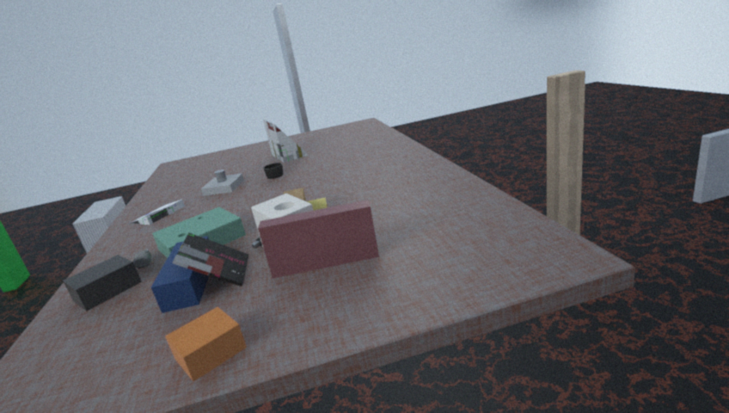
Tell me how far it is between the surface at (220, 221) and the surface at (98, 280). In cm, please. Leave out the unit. 20.2
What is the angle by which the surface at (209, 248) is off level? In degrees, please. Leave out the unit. 37
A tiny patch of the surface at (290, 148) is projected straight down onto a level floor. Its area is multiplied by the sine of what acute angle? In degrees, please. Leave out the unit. 0
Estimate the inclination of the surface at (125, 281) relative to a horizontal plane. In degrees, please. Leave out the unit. 90
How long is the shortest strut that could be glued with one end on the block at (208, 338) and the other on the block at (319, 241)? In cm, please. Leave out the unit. 10.7
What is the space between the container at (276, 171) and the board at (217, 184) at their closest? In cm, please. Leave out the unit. 6.1
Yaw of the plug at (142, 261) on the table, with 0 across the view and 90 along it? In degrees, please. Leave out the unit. 69
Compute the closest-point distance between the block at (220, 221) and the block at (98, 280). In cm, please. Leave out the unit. 5.3
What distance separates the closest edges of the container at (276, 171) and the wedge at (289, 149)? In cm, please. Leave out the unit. 9.2
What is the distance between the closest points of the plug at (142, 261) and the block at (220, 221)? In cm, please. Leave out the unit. 1.7
